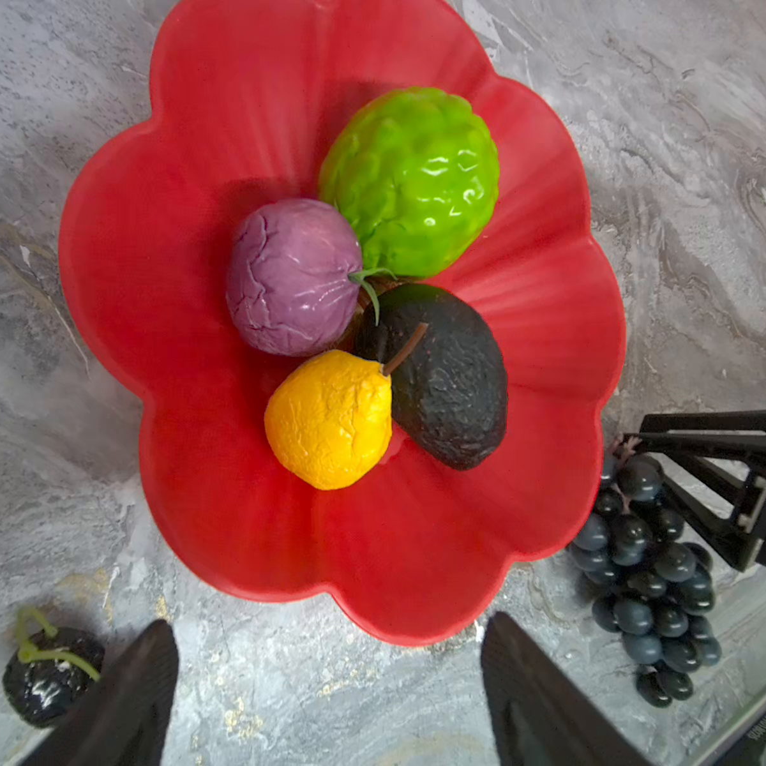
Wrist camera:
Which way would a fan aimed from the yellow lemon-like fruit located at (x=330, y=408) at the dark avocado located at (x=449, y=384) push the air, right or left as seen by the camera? Right.
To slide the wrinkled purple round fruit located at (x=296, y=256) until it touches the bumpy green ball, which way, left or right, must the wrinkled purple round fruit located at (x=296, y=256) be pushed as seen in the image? Right.
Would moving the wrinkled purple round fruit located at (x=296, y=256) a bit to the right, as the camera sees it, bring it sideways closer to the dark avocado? Yes.
